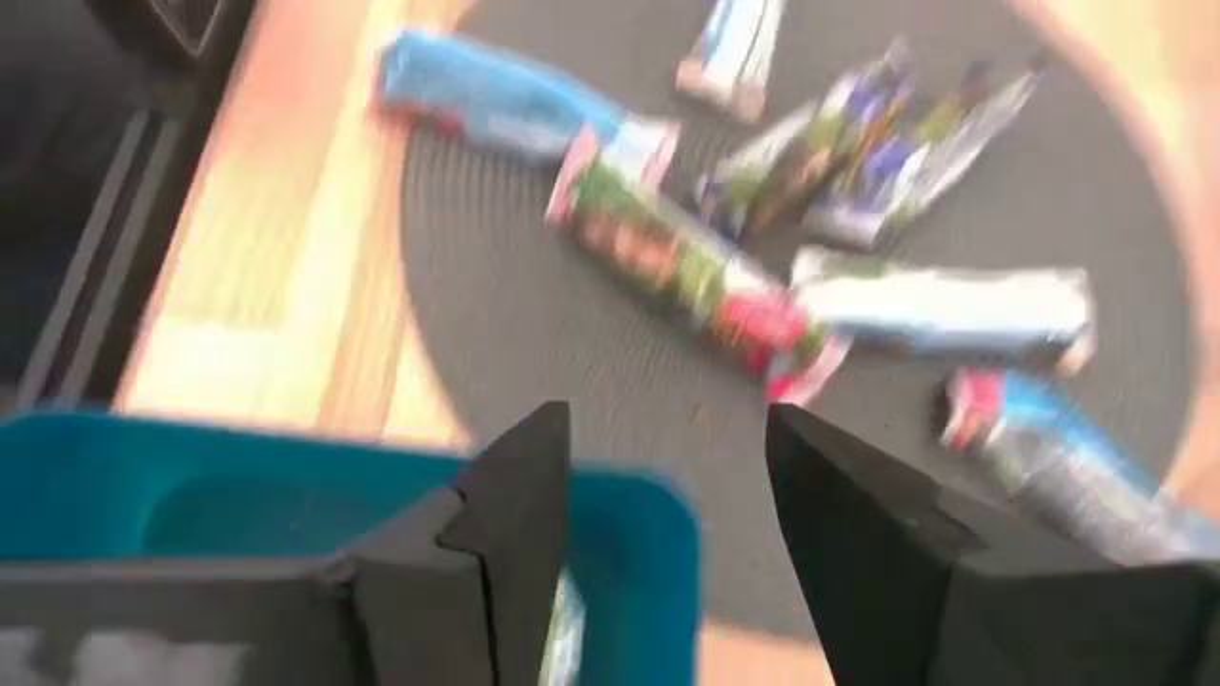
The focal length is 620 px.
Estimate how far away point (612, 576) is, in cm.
22.3
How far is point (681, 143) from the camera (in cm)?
28.2
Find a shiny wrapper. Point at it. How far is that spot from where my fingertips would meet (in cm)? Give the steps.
Where the fingertips would meet: at (668, 444), depth: about 10.9 cm
Shiny wrapper: at (692, 275), depth: about 23.5 cm
Ahead = object depth - fingertip depth = 23.5 - 10.9 = 12.6 cm
Right of the fingertips: about 2.2 cm
Down from the fingertips: about -4.3 cm
Distance = sqrt(ahead^2 + right^2 + down^2) = sqrt(12.6^2 + 2.2^2 + (-4.3)^2) = 13.5 cm
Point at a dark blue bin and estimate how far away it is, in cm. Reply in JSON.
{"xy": [124, 488], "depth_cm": 19.8}
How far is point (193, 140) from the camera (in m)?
0.250
